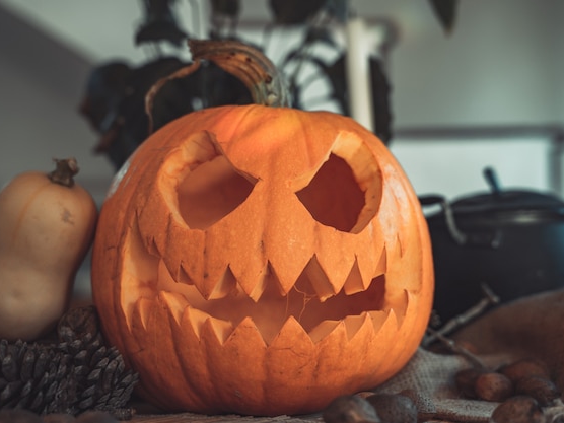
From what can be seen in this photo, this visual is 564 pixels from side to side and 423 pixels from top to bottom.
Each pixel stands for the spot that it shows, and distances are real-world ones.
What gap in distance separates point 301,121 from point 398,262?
8.3 inches

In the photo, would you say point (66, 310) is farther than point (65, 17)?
No

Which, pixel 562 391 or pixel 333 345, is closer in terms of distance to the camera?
pixel 333 345

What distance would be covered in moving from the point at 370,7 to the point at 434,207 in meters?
0.95

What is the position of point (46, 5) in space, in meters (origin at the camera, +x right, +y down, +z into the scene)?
(-0.76, -0.66, 2.06)

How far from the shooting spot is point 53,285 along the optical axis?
0.80 metres

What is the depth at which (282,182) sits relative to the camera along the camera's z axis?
2.35ft

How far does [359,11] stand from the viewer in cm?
272

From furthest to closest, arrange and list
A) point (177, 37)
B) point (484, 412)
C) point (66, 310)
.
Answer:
point (177, 37) → point (66, 310) → point (484, 412)

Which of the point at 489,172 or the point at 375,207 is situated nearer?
the point at 375,207

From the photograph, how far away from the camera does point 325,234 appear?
27.2 inches

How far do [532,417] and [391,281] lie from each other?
23 cm

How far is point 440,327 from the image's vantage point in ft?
3.86

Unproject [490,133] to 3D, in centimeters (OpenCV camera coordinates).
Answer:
(89, -33, 269)

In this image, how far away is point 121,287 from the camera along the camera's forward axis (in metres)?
0.73

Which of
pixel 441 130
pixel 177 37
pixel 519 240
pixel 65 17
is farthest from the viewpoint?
pixel 441 130

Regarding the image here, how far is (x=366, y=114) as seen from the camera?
1261mm

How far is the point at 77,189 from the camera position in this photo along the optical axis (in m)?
0.83

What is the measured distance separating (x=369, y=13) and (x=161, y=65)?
1.62 metres

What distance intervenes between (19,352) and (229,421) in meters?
0.23

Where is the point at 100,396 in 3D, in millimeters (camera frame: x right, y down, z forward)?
(-193, 197, 685)

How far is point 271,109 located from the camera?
81 centimetres

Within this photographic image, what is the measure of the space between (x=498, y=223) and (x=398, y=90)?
5.41 feet
